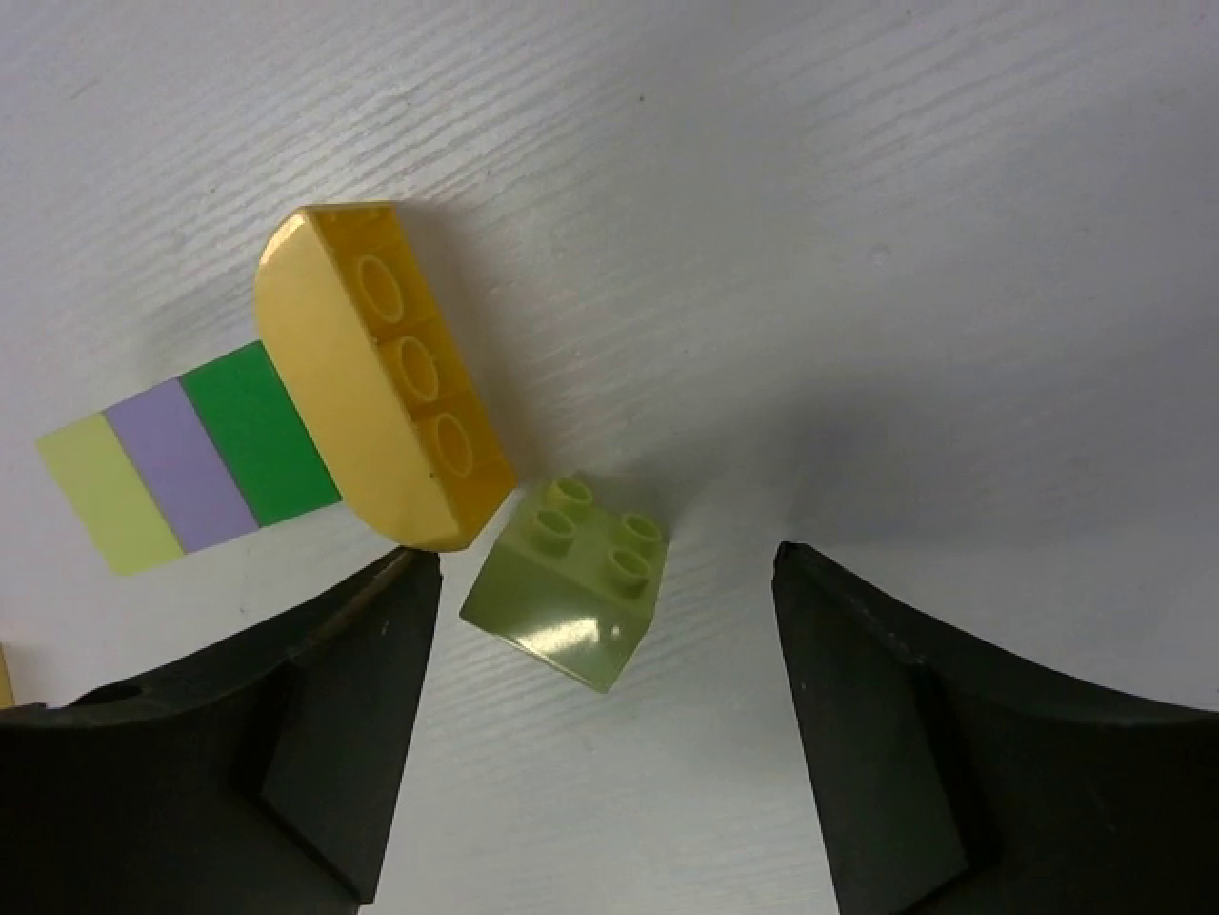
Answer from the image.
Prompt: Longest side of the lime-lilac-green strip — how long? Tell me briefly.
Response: 3.0 cm.

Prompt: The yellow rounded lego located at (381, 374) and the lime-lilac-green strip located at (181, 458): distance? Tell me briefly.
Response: Roughly 4.5 cm.

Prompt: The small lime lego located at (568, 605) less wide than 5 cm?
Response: Yes.

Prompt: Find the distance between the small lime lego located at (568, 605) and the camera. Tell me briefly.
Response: Depth: 13.3 cm.

